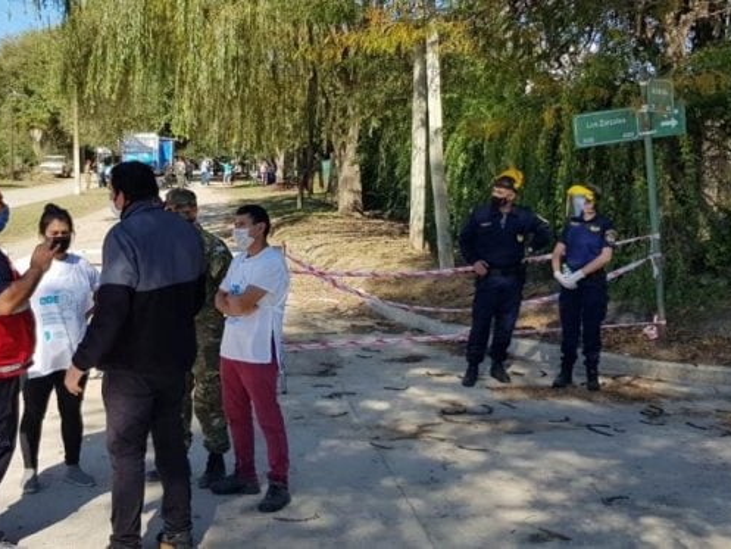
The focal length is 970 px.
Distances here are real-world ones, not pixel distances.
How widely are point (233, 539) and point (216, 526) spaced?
190mm

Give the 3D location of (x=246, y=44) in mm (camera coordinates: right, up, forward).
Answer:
(-2221, 4277, 17906)

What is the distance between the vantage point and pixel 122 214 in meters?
4.14

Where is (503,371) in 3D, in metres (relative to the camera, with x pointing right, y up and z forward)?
(1.15, -0.81, 8.16)

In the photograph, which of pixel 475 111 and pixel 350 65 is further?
pixel 350 65

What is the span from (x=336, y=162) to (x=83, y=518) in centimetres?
2281

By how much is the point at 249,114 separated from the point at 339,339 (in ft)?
33.6

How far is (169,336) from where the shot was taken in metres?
4.11

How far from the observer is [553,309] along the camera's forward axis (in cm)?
1084

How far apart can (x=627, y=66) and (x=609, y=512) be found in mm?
7057

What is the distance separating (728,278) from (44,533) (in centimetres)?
807

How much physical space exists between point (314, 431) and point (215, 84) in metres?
12.3

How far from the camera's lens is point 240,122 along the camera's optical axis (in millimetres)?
19889

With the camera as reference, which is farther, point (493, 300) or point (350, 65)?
point (350, 65)

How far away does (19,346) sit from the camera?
4289 millimetres

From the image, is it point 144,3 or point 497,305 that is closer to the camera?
point 497,305

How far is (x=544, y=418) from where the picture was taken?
706 cm

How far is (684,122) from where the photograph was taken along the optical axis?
945 centimetres

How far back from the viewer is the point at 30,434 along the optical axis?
527cm

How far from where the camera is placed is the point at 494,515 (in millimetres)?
5052

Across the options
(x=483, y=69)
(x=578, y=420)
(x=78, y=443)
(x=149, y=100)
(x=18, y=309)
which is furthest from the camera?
(x=149, y=100)

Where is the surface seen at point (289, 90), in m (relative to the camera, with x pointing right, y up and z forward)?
(-1.57, 3.78, 19.79)

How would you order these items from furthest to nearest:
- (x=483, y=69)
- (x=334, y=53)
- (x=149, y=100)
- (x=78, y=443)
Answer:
1. (x=149, y=100)
2. (x=334, y=53)
3. (x=483, y=69)
4. (x=78, y=443)
